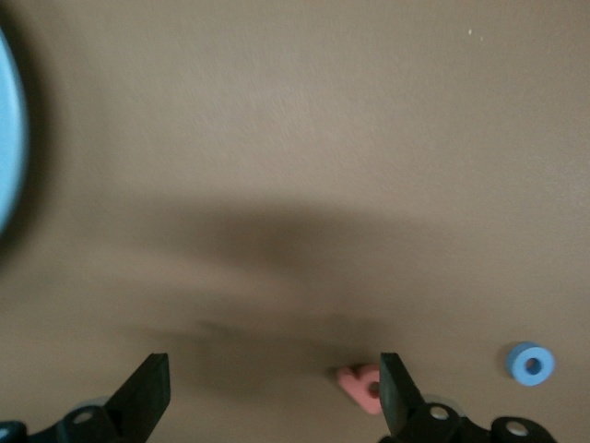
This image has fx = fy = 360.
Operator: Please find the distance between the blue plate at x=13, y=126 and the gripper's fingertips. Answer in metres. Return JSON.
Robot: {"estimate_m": 0.163}
